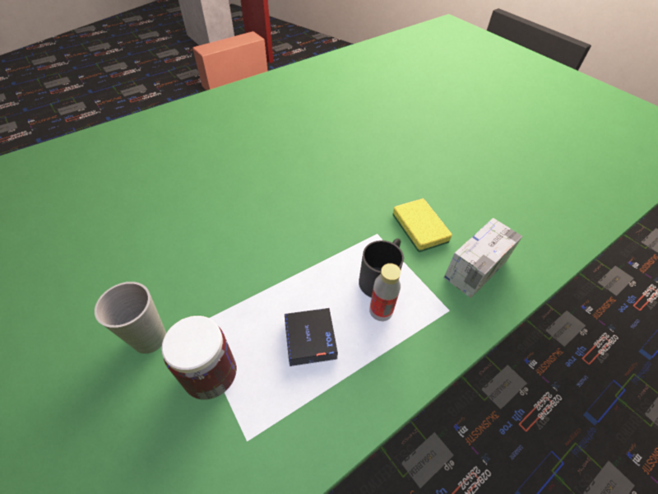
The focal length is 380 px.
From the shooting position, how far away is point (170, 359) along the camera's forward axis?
49.6cm

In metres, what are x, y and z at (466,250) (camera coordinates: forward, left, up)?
(0.673, -0.243, -0.007)

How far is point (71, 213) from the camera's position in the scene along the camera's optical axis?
814 mm

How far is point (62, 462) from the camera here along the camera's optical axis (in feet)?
1.715

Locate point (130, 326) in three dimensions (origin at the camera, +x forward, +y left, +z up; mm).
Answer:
(536, 279, -112)

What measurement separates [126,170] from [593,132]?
122.0cm

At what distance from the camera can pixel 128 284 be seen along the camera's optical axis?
1.881 feet

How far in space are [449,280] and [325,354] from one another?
0.283 m

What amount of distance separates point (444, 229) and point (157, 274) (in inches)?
22.36

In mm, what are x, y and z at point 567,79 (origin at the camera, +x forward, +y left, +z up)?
(1231, -770, 539)

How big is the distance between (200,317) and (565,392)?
1.391m

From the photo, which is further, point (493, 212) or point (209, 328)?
point (493, 212)

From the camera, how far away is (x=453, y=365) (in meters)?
0.621

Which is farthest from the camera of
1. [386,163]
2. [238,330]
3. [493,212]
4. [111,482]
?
[386,163]

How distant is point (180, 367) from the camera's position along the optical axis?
490mm

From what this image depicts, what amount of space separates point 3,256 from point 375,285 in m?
0.717

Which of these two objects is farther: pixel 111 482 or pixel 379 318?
pixel 379 318

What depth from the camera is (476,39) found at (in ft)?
4.618

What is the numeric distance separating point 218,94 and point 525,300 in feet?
3.208

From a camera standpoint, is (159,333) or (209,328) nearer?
(209,328)

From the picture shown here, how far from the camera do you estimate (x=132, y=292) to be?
1.927 feet

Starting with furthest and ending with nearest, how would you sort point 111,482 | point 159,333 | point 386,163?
point 386,163 > point 159,333 > point 111,482

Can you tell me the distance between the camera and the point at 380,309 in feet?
2.095
